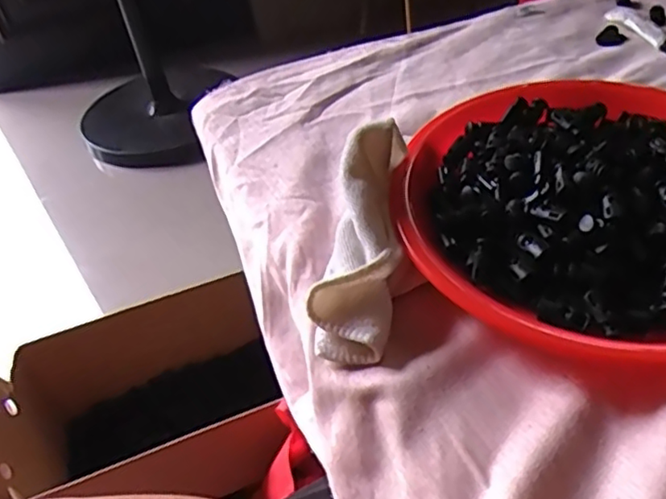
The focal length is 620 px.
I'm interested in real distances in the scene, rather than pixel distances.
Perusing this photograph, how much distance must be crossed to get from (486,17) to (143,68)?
980mm

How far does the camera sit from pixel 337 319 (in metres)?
0.339

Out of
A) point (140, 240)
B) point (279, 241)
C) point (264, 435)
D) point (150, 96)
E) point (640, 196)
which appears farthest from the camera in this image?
point (150, 96)

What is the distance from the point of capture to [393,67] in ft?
1.845

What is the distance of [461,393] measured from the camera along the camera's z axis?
0.313 metres

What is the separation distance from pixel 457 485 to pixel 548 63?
394 mm

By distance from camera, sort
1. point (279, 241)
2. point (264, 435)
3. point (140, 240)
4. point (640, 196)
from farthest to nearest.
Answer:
point (140, 240)
point (264, 435)
point (279, 241)
point (640, 196)

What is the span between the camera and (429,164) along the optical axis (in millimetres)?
418

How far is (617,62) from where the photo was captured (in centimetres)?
52.4

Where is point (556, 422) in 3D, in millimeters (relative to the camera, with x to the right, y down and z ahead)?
(106, 82, 289)

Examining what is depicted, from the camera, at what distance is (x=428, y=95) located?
529 millimetres

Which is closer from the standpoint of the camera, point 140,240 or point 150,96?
point 140,240

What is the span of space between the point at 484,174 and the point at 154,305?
1.839 feet

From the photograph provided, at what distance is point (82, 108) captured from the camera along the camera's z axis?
1462mm

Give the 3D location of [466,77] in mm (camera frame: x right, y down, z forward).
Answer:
(119, -152, 542)

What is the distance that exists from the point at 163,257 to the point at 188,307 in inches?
17.89

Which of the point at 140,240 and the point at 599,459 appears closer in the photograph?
the point at 599,459

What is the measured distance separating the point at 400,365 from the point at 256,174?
0.660 feet

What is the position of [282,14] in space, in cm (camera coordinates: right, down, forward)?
(-12.9, -59.9, 158.2)

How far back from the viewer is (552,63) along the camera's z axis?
0.534 metres

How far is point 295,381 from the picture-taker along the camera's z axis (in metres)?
0.407

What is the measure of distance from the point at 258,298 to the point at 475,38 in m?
0.334

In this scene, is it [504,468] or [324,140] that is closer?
[504,468]
